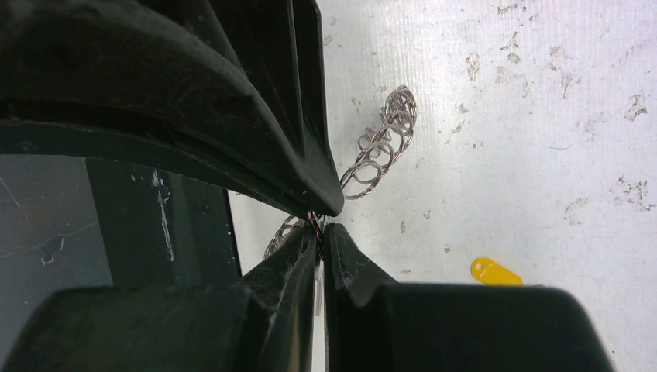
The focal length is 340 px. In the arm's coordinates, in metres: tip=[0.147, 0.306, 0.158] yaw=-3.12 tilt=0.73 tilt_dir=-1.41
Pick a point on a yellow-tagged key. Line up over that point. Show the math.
Yellow-tagged key: at (489, 271)
Where the gripper would land: (319, 226)
Gap right in the picture ~ 0.132 m
Gap up in the picture ~ -0.079 m
Picture right, in the arm's axes = (cos(yaw), sin(yaw)) = (cos(-3.12), sin(-3.12)) = (-1.000, -0.022)
Picture up, in the arm's axes = (-sin(yaw), cos(yaw)) = (0.022, -1.000)
Move = gap right * picture right + gap up * picture up = 0.132 * (-1.000, -0.022) + (-0.079) * (0.022, -1.000) = (-0.134, 0.076) m
Goal = tip + move = (0.147, 0.306) + (-0.134, 0.076) = (0.013, 0.382) m
Length of the move = sqrt((-0.134)**2 + 0.076**2) = 0.154 m
Lined up already (within 0.02 m)? 0.154 >= 0.02, so no
